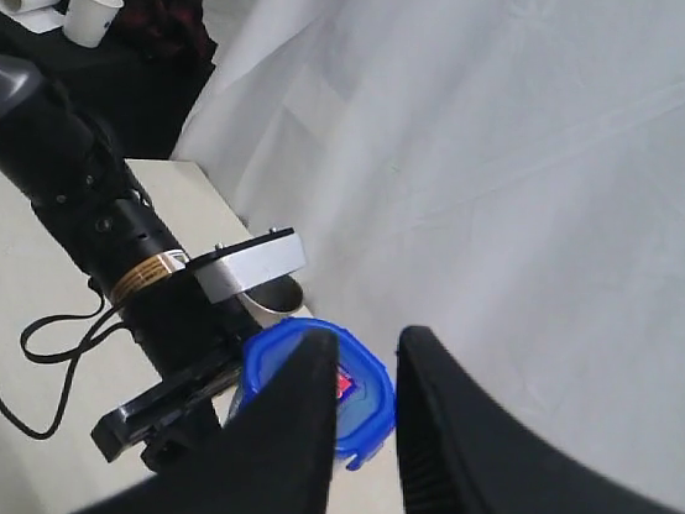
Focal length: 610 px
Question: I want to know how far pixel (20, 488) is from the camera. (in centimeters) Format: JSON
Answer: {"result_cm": 53.8}

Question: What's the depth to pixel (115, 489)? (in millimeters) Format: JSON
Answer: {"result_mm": 581}

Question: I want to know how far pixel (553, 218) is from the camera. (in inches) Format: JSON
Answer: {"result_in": 27.5}

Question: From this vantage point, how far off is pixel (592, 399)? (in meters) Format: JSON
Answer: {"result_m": 0.687}

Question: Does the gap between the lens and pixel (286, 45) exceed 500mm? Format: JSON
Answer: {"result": true}

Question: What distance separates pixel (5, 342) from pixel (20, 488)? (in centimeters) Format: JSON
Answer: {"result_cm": 16.0}

